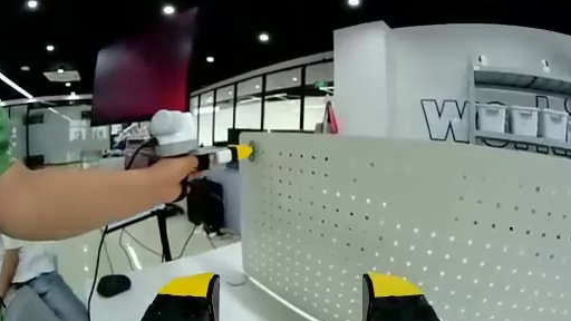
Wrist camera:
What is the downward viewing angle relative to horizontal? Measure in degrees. 5°
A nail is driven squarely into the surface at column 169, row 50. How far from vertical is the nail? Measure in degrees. 89°
